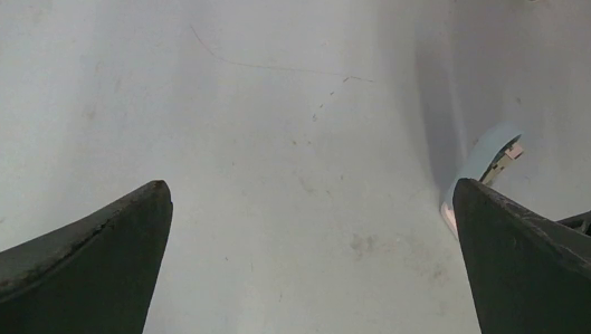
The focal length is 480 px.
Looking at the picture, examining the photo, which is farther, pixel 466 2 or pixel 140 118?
pixel 466 2

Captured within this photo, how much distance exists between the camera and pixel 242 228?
0.368 m

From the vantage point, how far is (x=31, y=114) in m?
0.352

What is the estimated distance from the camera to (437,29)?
0.452 meters

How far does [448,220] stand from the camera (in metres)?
0.404

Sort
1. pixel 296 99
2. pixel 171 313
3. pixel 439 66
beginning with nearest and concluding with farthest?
pixel 171 313 → pixel 296 99 → pixel 439 66

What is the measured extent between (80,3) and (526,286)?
15.22 inches

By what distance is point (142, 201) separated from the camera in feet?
0.417

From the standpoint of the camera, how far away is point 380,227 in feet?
1.288

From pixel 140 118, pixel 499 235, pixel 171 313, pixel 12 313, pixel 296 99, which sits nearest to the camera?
pixel 12 313

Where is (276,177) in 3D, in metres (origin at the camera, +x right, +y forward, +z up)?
(-0.014, 0.382, -0.007)

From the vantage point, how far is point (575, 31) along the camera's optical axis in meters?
0.495

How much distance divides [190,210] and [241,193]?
0.131ft

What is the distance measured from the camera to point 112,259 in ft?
0.359

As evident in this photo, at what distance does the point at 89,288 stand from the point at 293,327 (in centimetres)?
27.9

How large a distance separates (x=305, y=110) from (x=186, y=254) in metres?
0.148

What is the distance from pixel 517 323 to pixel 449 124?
1.142 feet

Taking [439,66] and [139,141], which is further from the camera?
[439,66]

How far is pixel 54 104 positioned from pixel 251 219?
168mm

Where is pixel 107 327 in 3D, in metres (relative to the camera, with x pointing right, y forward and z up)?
(-0.040, 0.108, -0.035)

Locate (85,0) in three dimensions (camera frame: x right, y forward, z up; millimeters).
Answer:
(-167, 379, 133)

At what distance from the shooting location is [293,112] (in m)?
0.398

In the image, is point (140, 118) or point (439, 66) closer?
point (140, 118)
